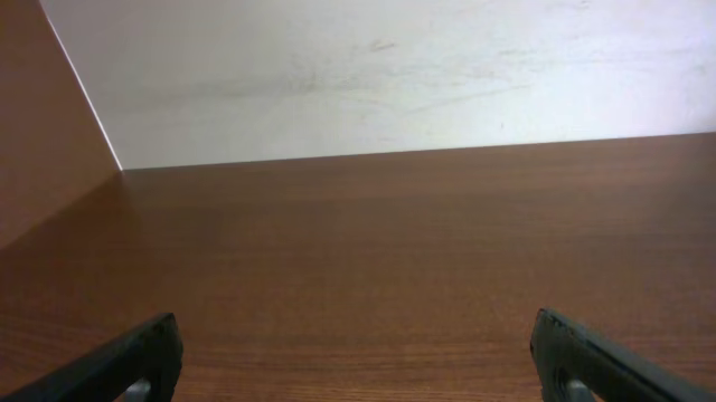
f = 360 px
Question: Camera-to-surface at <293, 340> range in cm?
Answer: That's 31.4 cm.

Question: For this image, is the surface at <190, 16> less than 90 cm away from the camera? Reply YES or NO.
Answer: YES

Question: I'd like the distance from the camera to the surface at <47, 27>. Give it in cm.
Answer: Looks like 59.2 cm.

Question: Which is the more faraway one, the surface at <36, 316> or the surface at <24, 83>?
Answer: The surface at <24, 83> is further away.

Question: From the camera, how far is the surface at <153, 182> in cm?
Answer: Around 65.1 cm.

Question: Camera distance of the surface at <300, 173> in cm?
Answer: The camera is 60.5 cm from the surface at <300, 173>.

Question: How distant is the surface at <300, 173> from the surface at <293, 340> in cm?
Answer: Approximately 33.9 cm.

